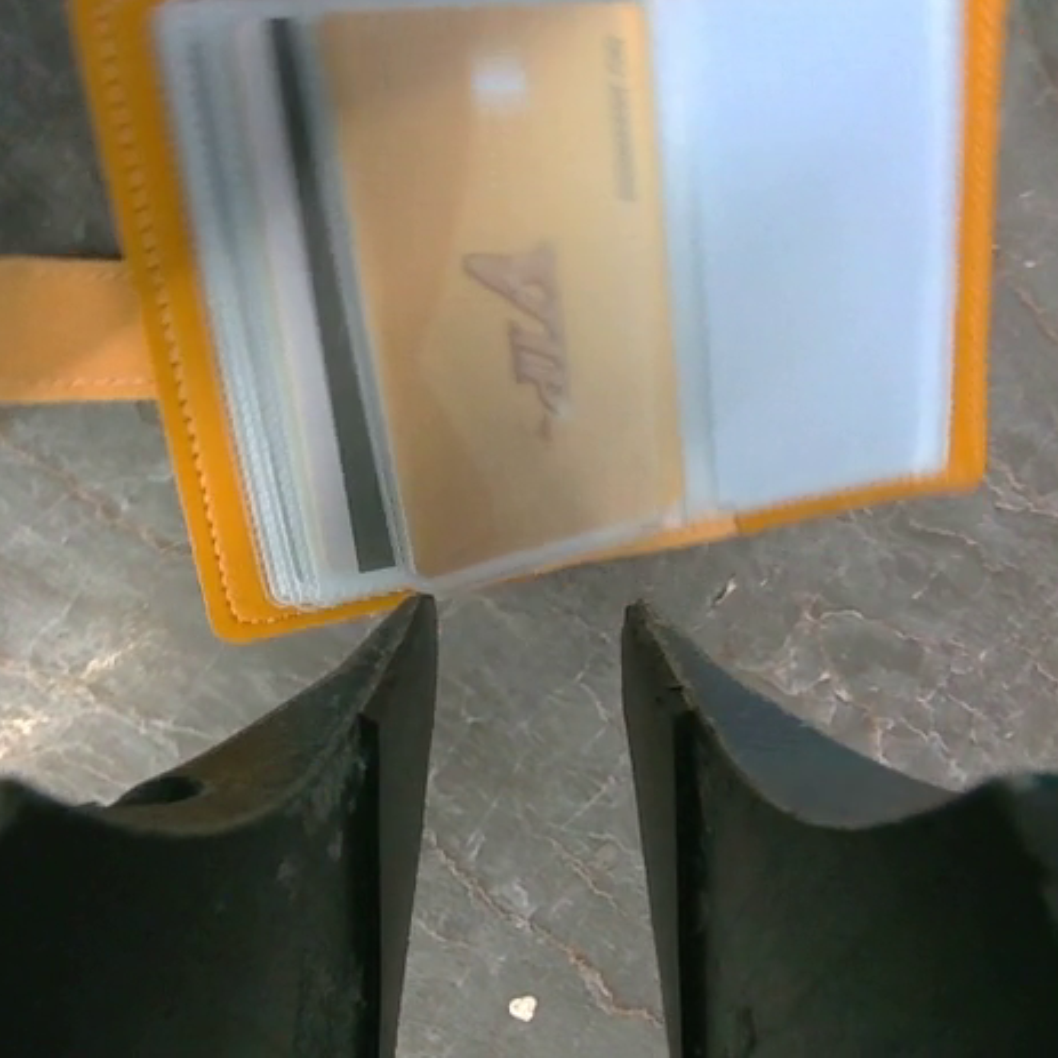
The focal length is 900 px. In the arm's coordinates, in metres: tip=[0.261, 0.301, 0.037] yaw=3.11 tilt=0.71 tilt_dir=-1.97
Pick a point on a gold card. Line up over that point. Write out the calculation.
Gold card: pixel (494, 126)
Going straight down, the gripper lands at: (504, 593)
Gap right in the picture ≈ -0.003 m
Gap up in the picture ≈ 0.078 m
Picture right, in the arm's axes = (cos(yaw), sin(yaw)) = (cos(3.11), sin(3.11)) = (-1.000, 0.032)
Picture up, in the arm's axes = (-sin(yaw), cos(yaw)) = (-0.032, -1.000)
Move = gap right × picture right + gap up × picture up = -0.003 × (-1.000, 0.032) + 0.078 × (-0.032, -1.000) = (0.001, -0.078) m
Target = tip + move = (0.261, 0.301) + (0.001, -0.078) = (0.262, 0.223) m
Length of the move = √(0.001² + (-0.078)²) = 0.078 m
Lined up to begin with (within 0.02 m)? 0.078 ≥ 0.02, so no
